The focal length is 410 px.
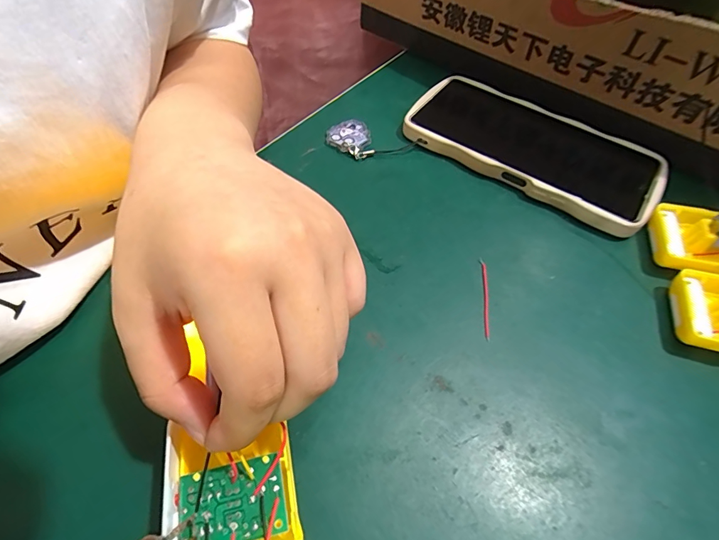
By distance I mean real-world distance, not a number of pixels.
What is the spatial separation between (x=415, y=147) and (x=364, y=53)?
19.8cm

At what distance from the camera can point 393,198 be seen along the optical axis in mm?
262

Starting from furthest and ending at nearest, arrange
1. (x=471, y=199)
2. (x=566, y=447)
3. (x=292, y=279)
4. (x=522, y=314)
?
(x=471, y=199)
(x=522, y=314)
(x=566, y=447)
(x=292, y=279)

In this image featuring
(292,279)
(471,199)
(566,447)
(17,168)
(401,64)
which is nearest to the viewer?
(292,279)

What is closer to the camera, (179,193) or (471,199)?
(179,193)

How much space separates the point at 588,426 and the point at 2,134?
0.262 m

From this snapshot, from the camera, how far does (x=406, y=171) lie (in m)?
0.277

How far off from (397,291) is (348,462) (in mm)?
89

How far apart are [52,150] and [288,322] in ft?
0.396

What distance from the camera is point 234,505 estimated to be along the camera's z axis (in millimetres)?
140

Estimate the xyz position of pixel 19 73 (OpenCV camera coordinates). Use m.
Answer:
(-0.116, -0.067, 0.140)

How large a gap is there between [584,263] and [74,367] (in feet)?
0.898

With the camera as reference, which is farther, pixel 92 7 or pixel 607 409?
pixel 607 409

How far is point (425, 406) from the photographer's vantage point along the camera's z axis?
0.189 meters

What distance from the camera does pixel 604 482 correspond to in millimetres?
175

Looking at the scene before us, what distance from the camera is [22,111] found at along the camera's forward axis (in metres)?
0.144

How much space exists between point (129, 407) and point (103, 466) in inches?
0.96

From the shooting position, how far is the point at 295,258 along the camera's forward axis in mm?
122

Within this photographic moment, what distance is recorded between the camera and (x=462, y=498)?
0.553ft

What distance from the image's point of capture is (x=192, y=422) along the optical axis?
0.447 ft

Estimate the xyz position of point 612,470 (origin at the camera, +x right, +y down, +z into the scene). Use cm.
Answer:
(10.9, 8.7, 17.8)

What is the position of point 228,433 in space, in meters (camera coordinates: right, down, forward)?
(-0.040, 0.050, 0.127)

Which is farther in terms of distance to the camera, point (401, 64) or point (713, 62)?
point (401, 64)
